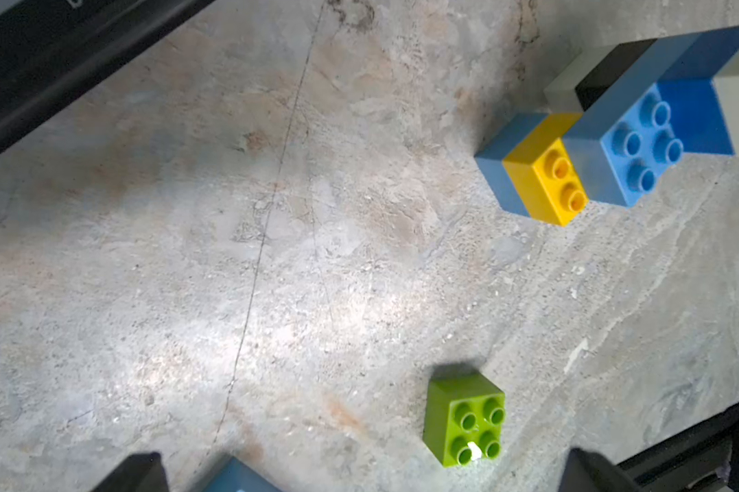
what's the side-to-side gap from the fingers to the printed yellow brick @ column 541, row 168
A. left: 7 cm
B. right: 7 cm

B

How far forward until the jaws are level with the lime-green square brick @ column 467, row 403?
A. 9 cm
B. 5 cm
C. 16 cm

A

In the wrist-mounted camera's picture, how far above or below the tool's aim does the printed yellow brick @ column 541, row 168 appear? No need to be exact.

Up: 2 cm.

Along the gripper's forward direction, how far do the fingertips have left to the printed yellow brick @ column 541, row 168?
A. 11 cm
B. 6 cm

A

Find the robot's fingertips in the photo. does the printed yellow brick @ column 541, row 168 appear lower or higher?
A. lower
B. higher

B

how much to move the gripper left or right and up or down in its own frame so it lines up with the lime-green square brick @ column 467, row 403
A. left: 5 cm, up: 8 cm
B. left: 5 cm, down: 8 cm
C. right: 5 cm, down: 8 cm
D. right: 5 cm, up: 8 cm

C

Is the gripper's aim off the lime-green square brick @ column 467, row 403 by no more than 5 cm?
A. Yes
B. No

B

